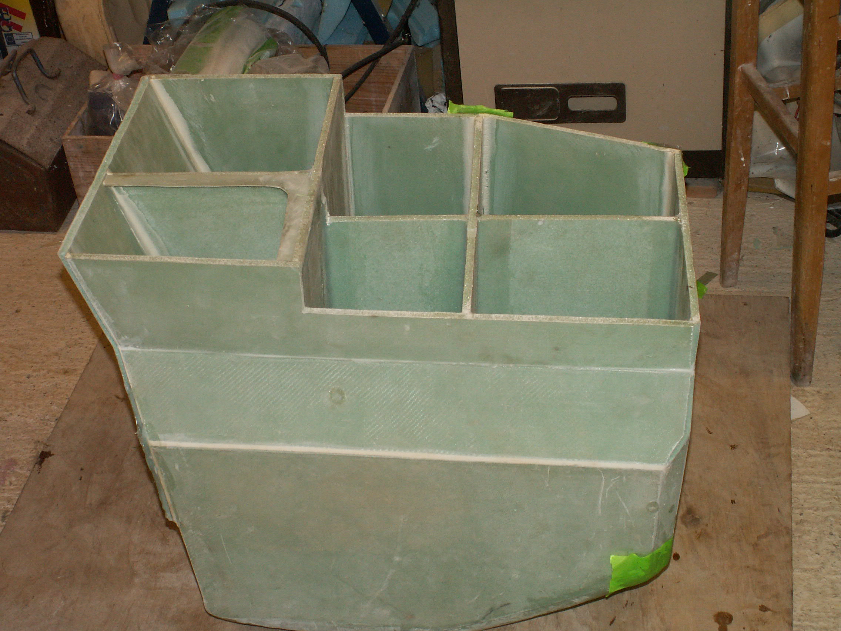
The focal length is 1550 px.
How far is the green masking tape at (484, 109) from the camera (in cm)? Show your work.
Endpoints: (448, 107), (513, 114)
Actual span ≈ 8.6 cm
Apparent span = √((513 − 448)² + (114 − 107)²) = 65 px
Depth = focal length × actual span ÷ apparent span = 1550 × 8.6 ÷ 65 = 205.1 cm
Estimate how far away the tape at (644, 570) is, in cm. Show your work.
Endpoints: (607, 595), (672, 538)
Actual span ≈ 10.4 cm
Apparent span = √((672 − 607)² + (595 − 538)²) = 86 px
Depth = focal length × actual span ÷ apparent span = 1550 × 10.4 ÷ 86 = 187.4 cm
